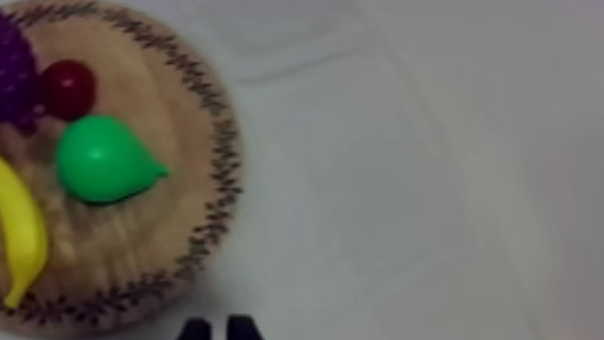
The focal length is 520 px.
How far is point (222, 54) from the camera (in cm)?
46.2
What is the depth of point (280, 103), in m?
0.466
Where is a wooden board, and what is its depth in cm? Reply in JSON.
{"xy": [133, 246], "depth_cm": 38.8}
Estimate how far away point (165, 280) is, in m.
0.384
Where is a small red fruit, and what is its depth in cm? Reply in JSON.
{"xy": [67, 78], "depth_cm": 36.8}
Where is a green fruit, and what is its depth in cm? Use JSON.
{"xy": [107, 166], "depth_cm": 34.9}
